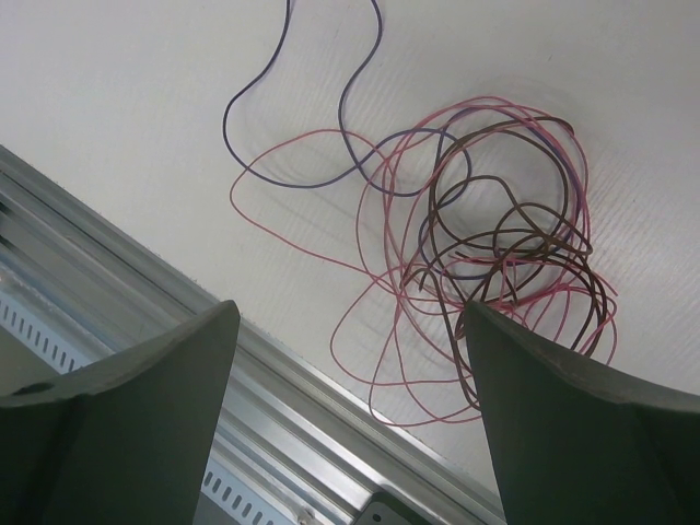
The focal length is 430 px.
depth from camera for the spot at pixel [620, 480]
a) 6.4 cm
b) 2.6 cm
c) 4.1 cm
d) 1.6 cm
-> a) 6.4 cm
depth from camera for the spot at pixel [97, 350]
a) 21.3 cm
b) 65.0 cm
c) 37.2 cm
d) 113.5 cm
-> c) 37.2 cm
depth from camera for the spot at pixel [666, 160]
a) 20.8 cm
b) 10.1 cm
c) 42.5 cm
-> a) 20.8 cm
depth from camera for the spot at pixel [634, 385]
a) 28.4 cm
b) 7.9 cm
c) 15.0 cm
d) 4.2 cm
-> b) 7.9 cm
depth from camera for the spot at pixel [319, 483]
a) 15.1 cm
b) 31.9 cm
-> b) 31.9 cm
